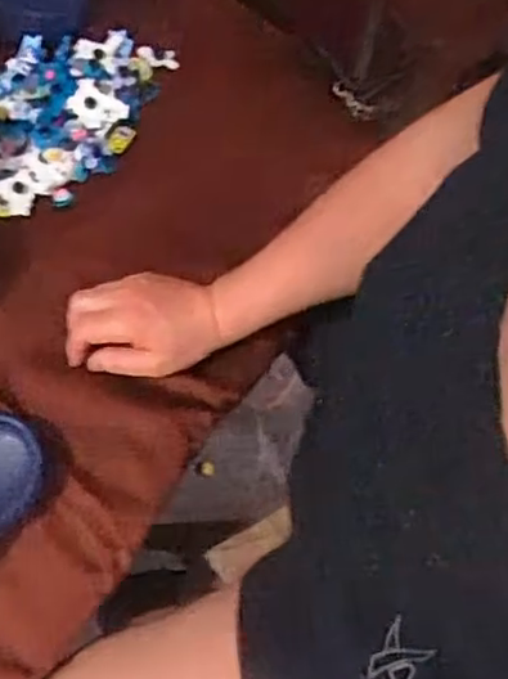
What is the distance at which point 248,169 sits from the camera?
73.7cm

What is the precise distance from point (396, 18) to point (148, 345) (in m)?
0.47

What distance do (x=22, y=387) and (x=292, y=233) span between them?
0.25 metres

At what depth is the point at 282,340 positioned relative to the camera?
0.69 m

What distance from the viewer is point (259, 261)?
599mm

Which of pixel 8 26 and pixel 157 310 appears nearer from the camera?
pixel 157 310

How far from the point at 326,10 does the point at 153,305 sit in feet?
1.24

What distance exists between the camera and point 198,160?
723 millimetres

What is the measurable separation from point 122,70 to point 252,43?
0.14 m

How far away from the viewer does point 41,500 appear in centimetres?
60.8

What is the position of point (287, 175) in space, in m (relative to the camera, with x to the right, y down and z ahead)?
(0.026, -0.146, 0.743)

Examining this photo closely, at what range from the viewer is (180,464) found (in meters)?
0.64

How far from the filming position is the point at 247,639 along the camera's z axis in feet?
2.18

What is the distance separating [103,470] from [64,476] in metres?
0.03

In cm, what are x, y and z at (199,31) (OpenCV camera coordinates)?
(-5.2, -28.3, 75.4)

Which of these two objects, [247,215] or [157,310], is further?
[247,215]

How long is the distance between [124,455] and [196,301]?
13.7 centimetres

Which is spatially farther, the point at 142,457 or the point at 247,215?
the point at 247,215

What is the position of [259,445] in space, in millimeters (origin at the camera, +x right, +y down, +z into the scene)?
(3, 172, 1329)

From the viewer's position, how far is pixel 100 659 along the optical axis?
606mm

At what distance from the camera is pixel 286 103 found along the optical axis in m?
0.76
